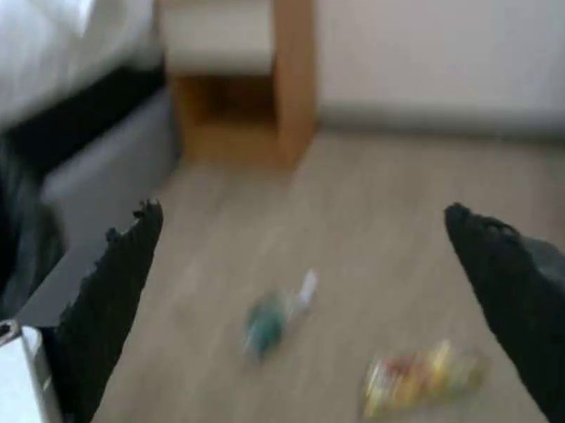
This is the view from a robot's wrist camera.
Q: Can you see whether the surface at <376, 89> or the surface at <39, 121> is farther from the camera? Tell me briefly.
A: That's the surface at <376, 89>.
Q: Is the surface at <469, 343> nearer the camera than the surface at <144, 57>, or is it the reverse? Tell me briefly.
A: Should be the surface at <469, 343>.
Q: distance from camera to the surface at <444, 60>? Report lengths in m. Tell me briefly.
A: Its depth is about 1.078 m.
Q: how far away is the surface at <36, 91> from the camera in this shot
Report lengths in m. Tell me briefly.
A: It's 0.754 m away.
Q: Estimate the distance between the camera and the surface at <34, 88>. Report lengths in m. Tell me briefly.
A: It's roughly 0.748 m from the lens.
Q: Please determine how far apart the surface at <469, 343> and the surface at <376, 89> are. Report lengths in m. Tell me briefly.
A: Close to 0.753 m.
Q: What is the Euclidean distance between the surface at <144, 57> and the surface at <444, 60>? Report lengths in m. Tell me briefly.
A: Best guess: 0.936 m.
